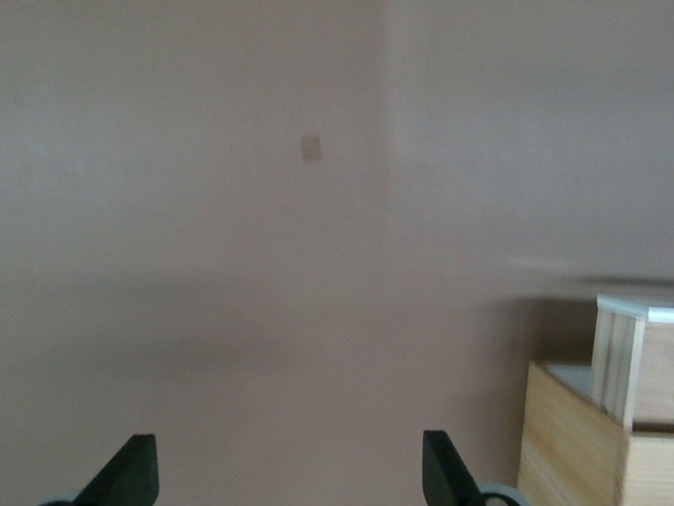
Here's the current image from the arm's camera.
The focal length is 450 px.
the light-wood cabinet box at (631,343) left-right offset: Right by 11.6 in.
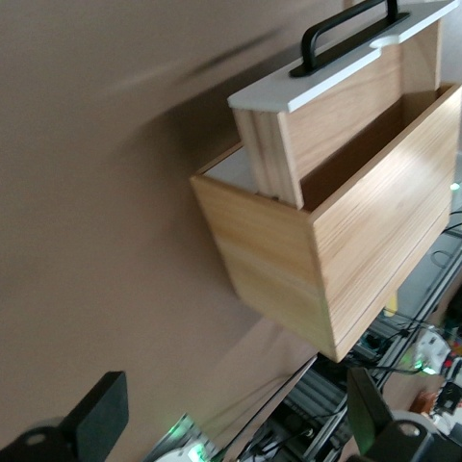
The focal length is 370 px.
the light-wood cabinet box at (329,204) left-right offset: Right by 3.0 in.
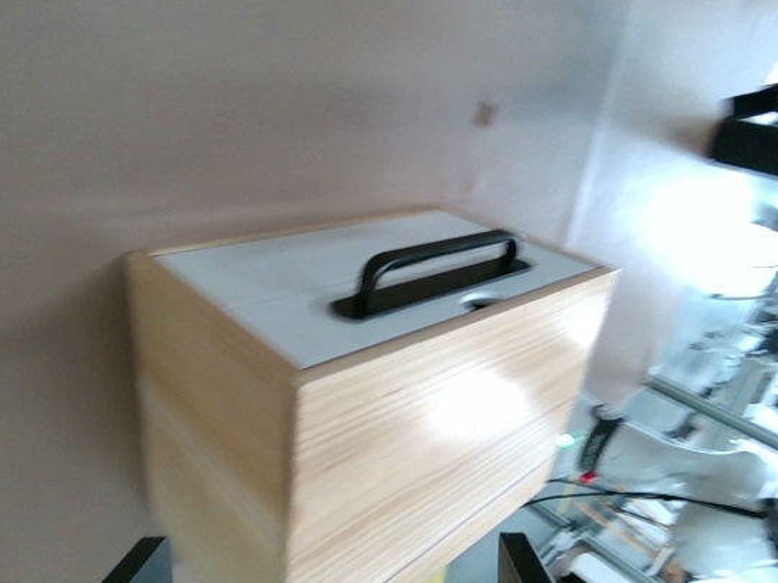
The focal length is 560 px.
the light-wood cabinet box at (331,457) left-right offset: Left by 0.5 in.
